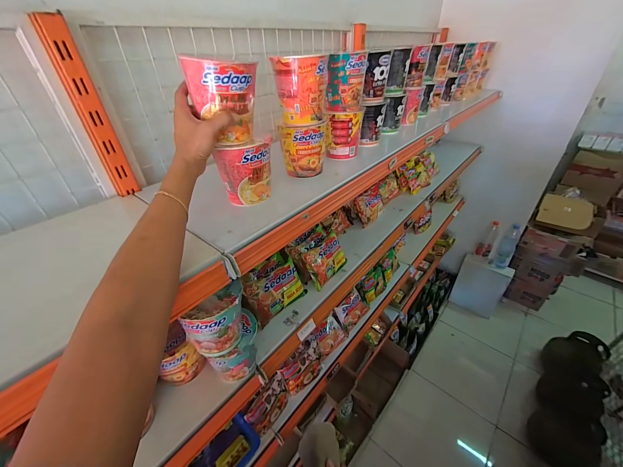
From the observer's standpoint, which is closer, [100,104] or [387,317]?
[100,104]

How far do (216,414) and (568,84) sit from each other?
224.3cm

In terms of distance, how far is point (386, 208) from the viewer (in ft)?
3.407

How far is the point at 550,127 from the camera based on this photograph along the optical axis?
5.303 ft

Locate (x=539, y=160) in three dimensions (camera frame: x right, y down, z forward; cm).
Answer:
(147.7, -47.0, 170.6)

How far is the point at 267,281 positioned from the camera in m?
0.623

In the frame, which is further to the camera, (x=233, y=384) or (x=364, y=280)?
(x=364, y=280)

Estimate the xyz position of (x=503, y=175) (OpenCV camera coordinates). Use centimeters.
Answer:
(138.6, -42.0, 190.5)

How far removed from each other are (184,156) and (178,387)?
1.529ft

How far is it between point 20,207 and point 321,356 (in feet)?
2.793

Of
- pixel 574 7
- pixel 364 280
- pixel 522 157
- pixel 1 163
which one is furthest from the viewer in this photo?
pixel 522 157

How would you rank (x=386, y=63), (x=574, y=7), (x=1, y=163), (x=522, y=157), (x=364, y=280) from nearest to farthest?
(x=1, y=163)
(x=386, y=63)
(x=364, y=280)
(x=574, y=7)
(x=522, y=157)

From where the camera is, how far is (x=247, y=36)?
26.60 inches

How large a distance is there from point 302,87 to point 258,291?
16.99 inches

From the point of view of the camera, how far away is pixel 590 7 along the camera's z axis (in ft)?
4.422

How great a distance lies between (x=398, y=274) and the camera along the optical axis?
125.0cm

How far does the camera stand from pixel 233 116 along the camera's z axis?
0.372 meters

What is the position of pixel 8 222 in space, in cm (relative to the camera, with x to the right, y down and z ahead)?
(-52.9, -2.0, 46.1)

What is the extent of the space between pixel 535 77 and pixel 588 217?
3.370 feet

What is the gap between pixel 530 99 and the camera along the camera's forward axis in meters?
1.703

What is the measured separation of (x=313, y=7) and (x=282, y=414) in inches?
54.86

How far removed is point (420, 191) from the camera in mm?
1151
